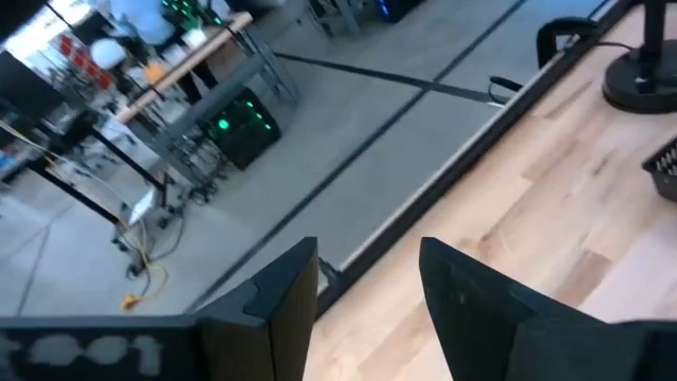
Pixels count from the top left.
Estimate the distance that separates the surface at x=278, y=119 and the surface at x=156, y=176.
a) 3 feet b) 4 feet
b
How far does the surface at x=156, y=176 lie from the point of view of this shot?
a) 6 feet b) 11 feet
b
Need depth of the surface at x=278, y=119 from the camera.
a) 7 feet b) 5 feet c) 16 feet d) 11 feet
d
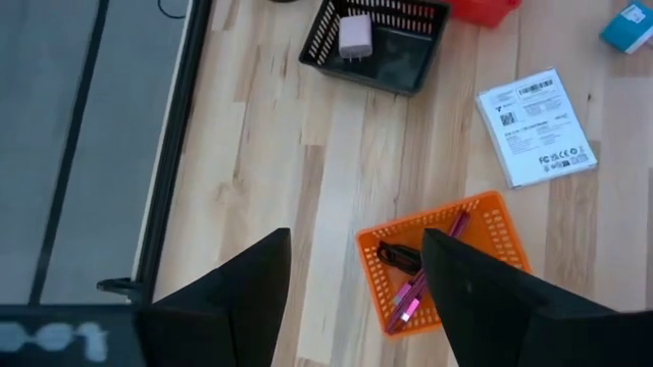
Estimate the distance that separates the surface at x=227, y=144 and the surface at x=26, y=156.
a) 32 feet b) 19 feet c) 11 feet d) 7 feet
d
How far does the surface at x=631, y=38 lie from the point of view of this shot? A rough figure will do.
1 foot
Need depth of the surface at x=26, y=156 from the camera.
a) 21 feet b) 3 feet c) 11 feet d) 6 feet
d
